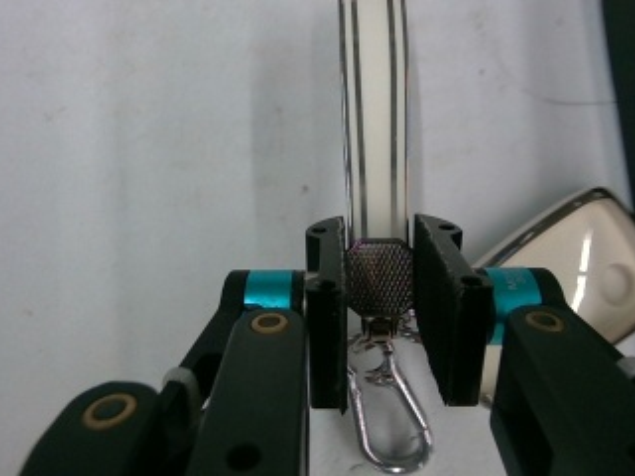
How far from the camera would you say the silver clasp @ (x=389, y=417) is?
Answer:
about 5.1 in
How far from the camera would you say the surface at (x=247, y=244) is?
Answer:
about 5.3 in
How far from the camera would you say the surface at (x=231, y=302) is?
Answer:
about 3.0 in
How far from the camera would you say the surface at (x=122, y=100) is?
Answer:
about 5.4 in
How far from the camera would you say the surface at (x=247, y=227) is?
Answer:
about 5.3 in
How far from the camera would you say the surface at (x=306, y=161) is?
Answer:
about 5.4 in
